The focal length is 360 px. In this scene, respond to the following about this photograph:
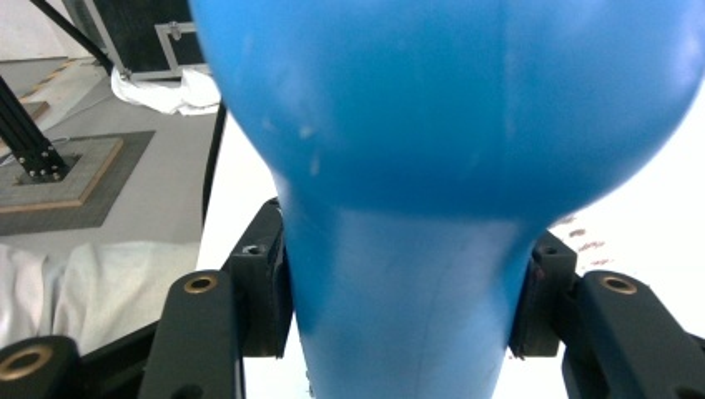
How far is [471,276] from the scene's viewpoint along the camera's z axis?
5.9 centimetres

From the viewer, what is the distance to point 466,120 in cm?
4.1

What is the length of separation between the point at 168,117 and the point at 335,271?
1.917 m

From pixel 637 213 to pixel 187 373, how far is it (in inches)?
11.32

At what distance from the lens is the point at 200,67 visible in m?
1.769

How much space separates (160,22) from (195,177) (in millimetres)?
818

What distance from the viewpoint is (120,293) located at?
351 millimetres

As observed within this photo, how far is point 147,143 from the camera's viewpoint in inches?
61.13

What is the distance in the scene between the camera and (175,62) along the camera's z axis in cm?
175.6

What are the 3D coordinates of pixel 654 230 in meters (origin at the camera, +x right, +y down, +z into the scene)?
(0.193, 0.020, 0.229)

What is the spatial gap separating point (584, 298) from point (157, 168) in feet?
5.169

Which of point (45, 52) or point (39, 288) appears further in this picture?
point (45, 52)

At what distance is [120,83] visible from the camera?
181.4cm

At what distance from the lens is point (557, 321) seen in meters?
0.075

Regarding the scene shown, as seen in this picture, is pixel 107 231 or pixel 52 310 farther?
pixel 107 231

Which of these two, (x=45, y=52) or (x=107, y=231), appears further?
(x=45, y=52)

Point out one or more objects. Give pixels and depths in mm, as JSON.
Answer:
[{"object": "bottle", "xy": [441, 107], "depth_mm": 41}]

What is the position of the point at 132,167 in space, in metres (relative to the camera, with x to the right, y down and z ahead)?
(-0.874, -0.127, 1.430)
